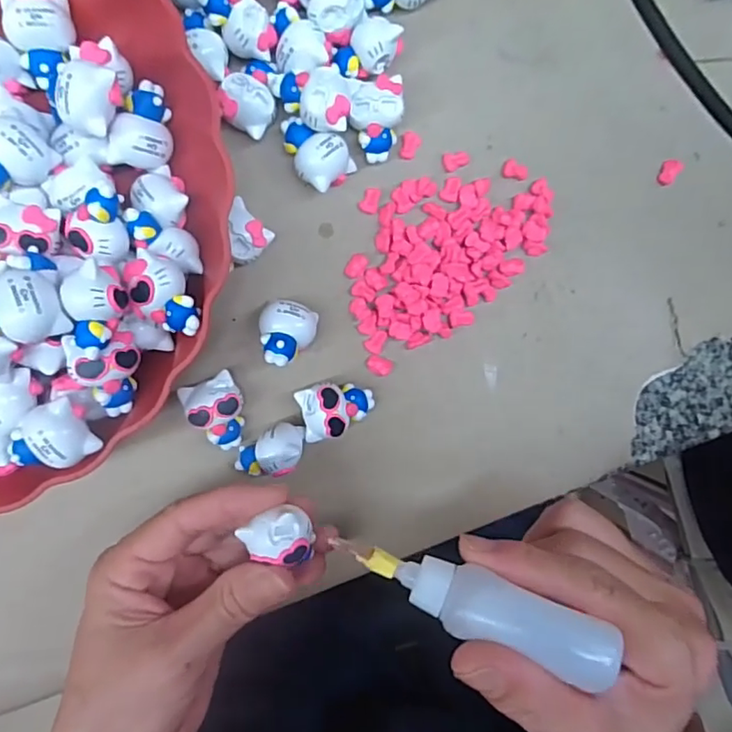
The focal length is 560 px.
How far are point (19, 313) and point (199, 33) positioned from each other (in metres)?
0.141

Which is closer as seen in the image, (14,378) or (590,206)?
(14,378)

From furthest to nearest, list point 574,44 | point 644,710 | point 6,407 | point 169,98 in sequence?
point 574,44, point 169,98, point 6,407, point 644,710

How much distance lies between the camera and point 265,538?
211 millimetres

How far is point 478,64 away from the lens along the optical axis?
27.1 centimetres

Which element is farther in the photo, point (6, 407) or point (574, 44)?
point (574, 44)

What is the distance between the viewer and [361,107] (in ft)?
0.823

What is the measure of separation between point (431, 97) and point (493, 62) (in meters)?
0.034

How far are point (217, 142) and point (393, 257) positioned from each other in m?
0.094

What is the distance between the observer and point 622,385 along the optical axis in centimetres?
28.6

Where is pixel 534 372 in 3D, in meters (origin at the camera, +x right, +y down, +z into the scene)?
(0.085, 0.004, 0.284)

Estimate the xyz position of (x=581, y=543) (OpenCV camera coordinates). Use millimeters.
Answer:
(75, 62, 194)

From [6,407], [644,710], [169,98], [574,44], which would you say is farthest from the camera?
[574,44]

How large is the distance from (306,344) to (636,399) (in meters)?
0.171

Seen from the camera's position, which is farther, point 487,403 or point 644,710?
point 487,403

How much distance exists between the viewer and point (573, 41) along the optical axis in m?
0.267

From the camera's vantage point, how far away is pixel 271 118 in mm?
252

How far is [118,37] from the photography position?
0.236 m

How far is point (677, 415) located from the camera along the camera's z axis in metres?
0.293

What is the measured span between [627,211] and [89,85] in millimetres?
248

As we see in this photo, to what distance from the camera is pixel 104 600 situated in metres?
0.214

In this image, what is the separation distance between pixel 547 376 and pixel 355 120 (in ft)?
0.507

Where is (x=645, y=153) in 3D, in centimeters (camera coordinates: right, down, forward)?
(13.8, -10.5, 27.9)
